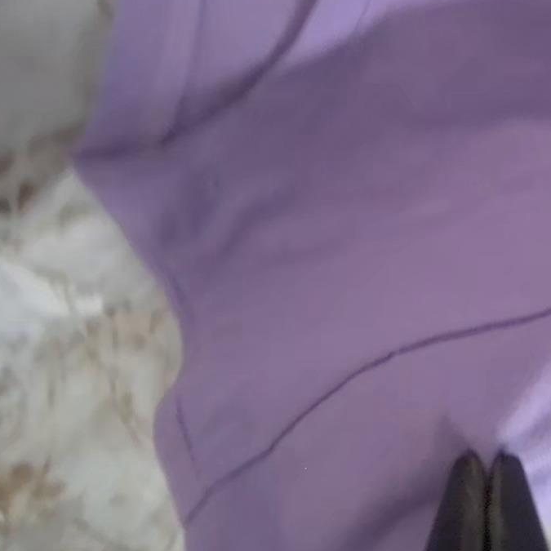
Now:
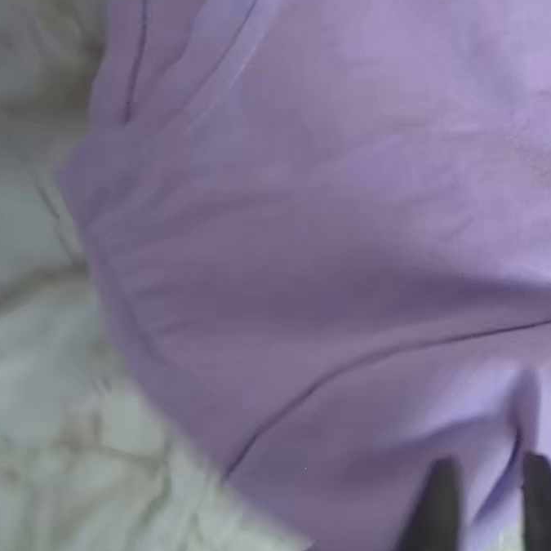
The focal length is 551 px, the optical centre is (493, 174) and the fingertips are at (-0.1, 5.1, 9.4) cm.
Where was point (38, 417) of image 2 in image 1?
[151, 278]
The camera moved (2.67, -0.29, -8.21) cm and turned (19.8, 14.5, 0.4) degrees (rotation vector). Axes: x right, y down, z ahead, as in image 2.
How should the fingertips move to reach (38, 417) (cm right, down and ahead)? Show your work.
In image 1: (151, 278)
Lens distortion: small
Corrected for the turn = (151, 278) rotated by (-19.8, -14.5, -0.4) degrees = (-171, 564)
Shift in x = -171 − 38 = -209 px
Pixels from centre = -171 − 493 = -664 px
Depth = (focal length × move right − pixels from centre × move ahead) / shift = (551 × 2.67 − (-664) × (-8.21)) / (-209) = (1471.17 − 5451.44) / (-209) = -3980.27 / (-209) = 19.0 cm
Right of the camera ≈ -15.7 cm
Down from the camera ≈ 7.8 cm
Offset = (right, down, depth) − fingertips = (-15.7, 7.8, 19.0) − (-0.1, 5.1, 9.4) = (-15.6, 2.7, 9.6) cm
Is that point where the fingertips would close? no
